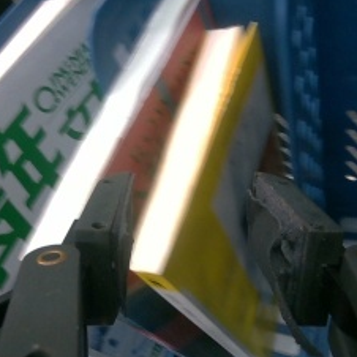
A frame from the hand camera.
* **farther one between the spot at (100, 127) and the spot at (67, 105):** The spot at (67, 105).
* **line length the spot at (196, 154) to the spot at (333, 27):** 12.9 cm.
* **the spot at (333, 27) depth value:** 19.7 cm.
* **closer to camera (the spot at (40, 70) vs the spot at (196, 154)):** The spot at (196, 154).
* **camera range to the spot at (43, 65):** 19.3 cm.
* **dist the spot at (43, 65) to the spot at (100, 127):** 7.7 cm.
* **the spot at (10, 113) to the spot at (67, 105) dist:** 3.7 cm.
